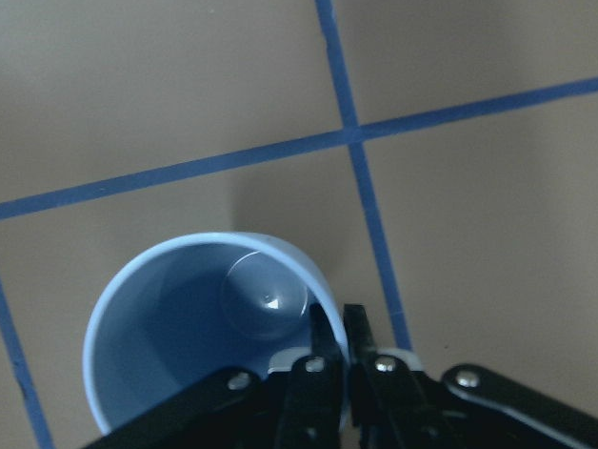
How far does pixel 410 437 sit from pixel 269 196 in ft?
0.58

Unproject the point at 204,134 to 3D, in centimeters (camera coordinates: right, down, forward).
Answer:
(-5.3, -5.0, 24.6)

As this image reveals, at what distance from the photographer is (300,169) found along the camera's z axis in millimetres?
248

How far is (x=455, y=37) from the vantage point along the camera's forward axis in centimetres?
25.1

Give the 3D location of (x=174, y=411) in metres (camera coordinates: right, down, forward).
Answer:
(-0.027, 0.041, 0.096)

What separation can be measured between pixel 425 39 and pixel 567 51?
8.2cm

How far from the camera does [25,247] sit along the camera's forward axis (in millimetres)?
252

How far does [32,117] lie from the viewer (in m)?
0.25

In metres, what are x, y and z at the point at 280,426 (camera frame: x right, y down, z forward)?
(-0.004, 0.041, 0.090)

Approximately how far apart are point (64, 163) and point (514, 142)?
0.845 feet

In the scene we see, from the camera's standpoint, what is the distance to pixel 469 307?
0.26 m

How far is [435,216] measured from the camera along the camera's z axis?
25.6 cm

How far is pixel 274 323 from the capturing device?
228 mm

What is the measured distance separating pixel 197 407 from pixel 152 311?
0.275 feet

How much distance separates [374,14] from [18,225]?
0.23m

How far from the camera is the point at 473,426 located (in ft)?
0.34

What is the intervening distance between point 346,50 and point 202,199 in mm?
117

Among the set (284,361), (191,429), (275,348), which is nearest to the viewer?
(191,429)

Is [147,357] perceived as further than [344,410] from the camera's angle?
Yes

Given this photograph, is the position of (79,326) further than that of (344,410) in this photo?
Yes

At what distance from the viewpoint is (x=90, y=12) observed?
24.6cm

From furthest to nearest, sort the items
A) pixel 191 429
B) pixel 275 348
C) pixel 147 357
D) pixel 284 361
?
pixel 275 348 → pixel 147 357 → pixel 284 361 → pixel 191 429
